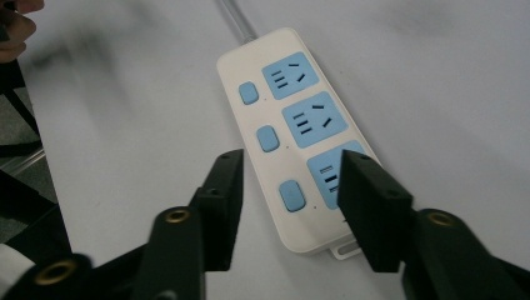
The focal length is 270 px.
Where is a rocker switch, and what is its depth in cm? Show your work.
Pixel: (290, 194)
Endpoints: (284, 181), (298, 209)
Span in the image = sqrt((298 - 284)^2 + (209 - 181)^2) = 31 px
True span: about 1.9 cm
Depth = focal length * true span / span in the image = 270 * 1.9 / 31 = 16.5 cm
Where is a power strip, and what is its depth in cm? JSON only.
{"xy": [299, 128], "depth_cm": 17.9}
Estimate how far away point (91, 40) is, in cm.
32.9
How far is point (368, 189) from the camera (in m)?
0.081
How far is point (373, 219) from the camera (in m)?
0.078
